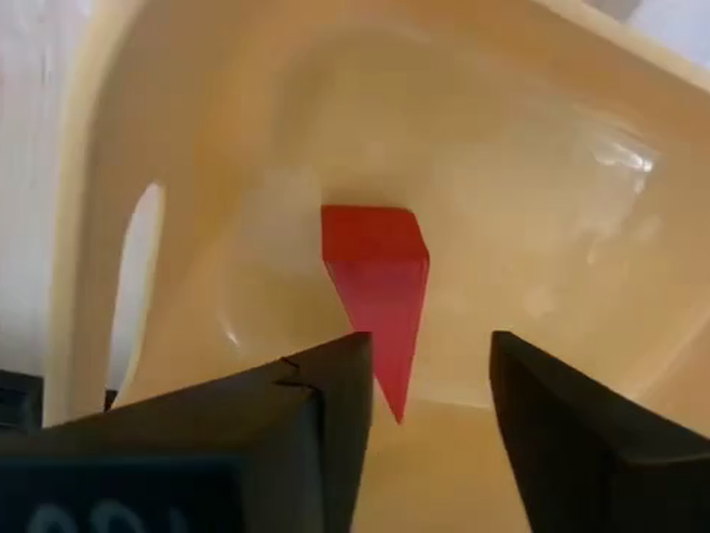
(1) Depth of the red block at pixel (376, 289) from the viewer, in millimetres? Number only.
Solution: 118
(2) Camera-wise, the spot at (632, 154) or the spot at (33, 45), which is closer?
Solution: spot at (33, 45)
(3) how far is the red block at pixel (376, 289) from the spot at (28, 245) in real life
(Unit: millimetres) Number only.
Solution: 104
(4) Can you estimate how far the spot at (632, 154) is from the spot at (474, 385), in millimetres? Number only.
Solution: 100
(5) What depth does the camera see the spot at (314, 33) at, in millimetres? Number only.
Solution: 121
